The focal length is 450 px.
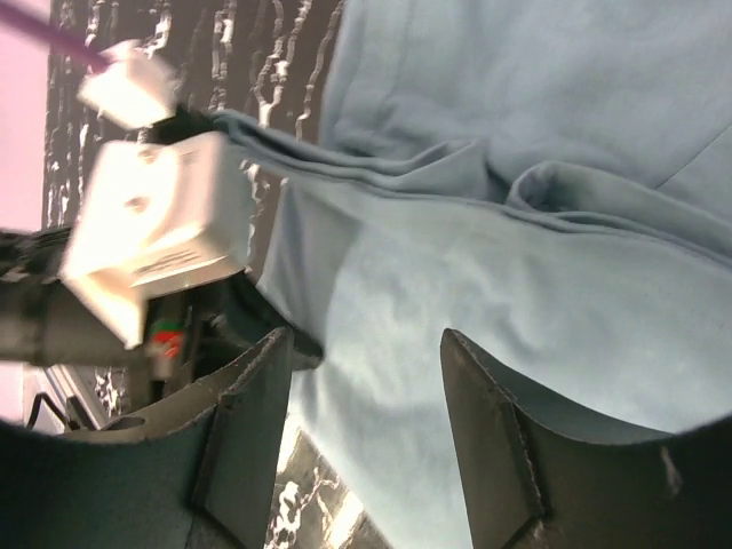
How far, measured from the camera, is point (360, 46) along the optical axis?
0.225 metres

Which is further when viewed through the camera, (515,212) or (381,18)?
(381,18)

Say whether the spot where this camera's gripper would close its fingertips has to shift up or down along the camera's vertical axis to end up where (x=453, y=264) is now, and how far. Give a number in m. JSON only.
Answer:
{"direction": "up", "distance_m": 0.026}

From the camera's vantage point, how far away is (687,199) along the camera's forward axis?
0.513 feet

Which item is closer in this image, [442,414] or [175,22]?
[442,414]

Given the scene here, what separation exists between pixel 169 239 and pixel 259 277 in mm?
197

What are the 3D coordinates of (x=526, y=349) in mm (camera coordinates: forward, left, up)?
(195, -68, -31)

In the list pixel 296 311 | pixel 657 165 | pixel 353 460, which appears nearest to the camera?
pixel 657 165

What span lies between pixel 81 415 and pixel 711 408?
68.6 cm

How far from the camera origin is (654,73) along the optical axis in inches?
6.16

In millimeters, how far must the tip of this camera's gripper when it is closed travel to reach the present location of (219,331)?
77

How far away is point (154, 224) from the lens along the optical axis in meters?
0.123

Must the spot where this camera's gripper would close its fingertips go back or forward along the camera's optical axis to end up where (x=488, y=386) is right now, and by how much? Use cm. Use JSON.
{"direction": "back", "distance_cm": 5.5}

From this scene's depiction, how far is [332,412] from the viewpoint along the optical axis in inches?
10.59

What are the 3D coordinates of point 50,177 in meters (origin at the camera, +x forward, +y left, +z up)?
(0.561, 0.405, 0.129)

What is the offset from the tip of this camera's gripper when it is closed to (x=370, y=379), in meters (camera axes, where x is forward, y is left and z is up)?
(0.108, -0.001, -0.038)

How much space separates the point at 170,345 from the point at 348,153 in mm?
126

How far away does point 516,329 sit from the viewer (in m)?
0.197

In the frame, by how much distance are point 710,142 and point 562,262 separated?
0.062 m

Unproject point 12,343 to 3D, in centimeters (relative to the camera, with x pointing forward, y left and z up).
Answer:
(17.6, 14.3, -2.6)

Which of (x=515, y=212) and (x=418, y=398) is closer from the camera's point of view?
(x=515, y=212)

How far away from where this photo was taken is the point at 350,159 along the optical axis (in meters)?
0.216

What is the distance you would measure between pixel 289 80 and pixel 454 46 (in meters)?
0.117

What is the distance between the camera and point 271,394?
0.384 feet

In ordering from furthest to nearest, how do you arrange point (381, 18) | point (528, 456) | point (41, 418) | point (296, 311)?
point (41, 418) > point (296, 311) > point (381, 18) > point (528, 456)

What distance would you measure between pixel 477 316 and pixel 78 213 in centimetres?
50.9

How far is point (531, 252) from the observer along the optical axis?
18.3 cm
